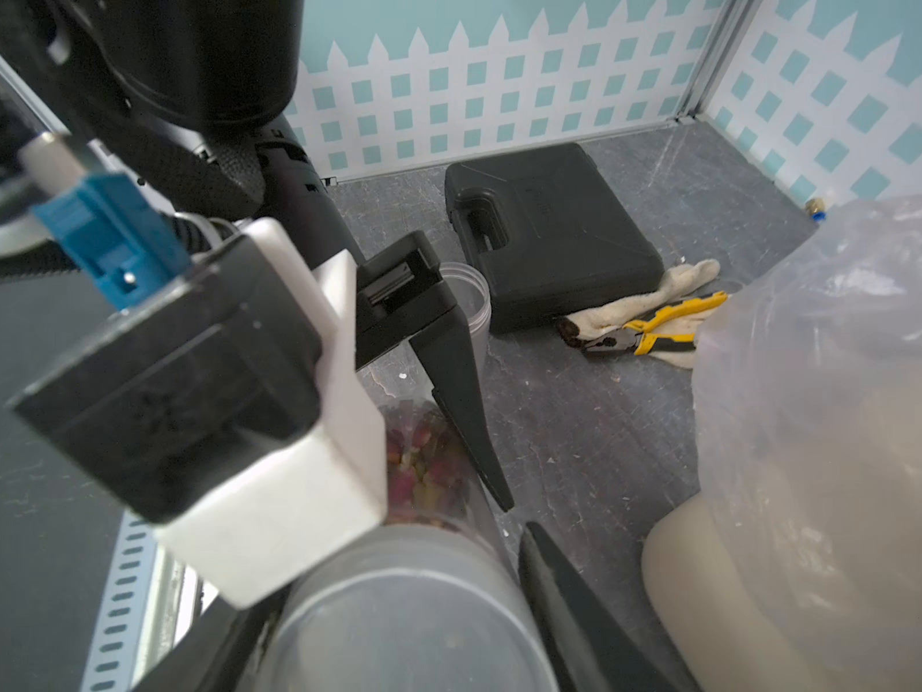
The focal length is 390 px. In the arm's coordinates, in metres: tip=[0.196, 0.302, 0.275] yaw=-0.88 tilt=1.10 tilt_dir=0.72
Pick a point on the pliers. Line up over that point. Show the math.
Pliers: at (633, 337)
Going straight down, the gripper lands at: (429, 617)
Error right in the image ≈ 0.220 m
Error up in the image ≈ 0.225 m
Image right, in the arm's axes = (cos(yaw), sin(yaw)) = (cos(-0.88), sin(-0.88)) = (0.637, -0.771)
Image up, in the arm's axes = (-sin(yaw), cos(yaw)) = (0.771, 0.637)
Move = error right × image right + error up × image up = 0.220 × (0.637, -0.771) + 0.225 × (0.771, 0.637) = (0.314, -0.026) m
Target = tip + move = (0.196, 0.302) + (0.314, -0.026) = (0.510, 0.276) m
Length of the move = √(0.314² + (-0.026)²) = 0.315 m
Lined up before the move (within 0.02 m)? 0.315 ≥ 0.02, so no
